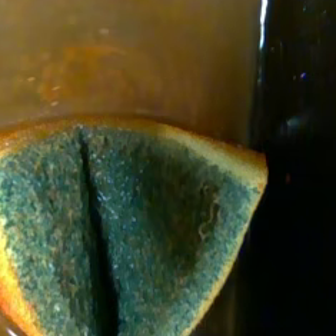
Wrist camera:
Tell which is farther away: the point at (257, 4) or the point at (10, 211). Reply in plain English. That's the point at (257, 4).
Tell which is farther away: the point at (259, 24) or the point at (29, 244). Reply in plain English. That's the point at (259, 24).
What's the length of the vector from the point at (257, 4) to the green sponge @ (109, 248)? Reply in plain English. ~5.6 centimeters
